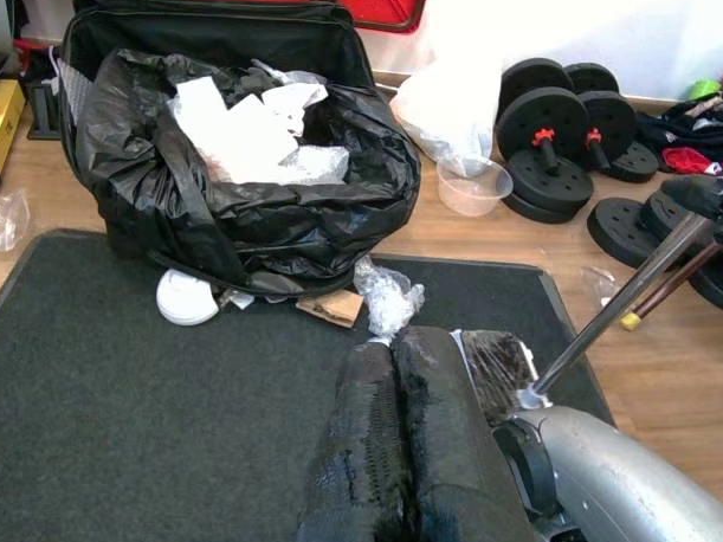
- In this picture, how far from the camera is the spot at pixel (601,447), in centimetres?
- Approximately 36.3 centimetres.
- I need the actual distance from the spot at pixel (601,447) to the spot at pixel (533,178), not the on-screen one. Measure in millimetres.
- Around 814 millimetres.
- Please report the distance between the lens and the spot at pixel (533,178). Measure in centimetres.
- The camera is 107.4 centimetres from the spot at pixel (533,178).
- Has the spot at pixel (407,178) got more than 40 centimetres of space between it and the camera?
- yes
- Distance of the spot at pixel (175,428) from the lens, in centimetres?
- I'd say 62.7 centimetres.
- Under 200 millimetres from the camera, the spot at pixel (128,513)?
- no
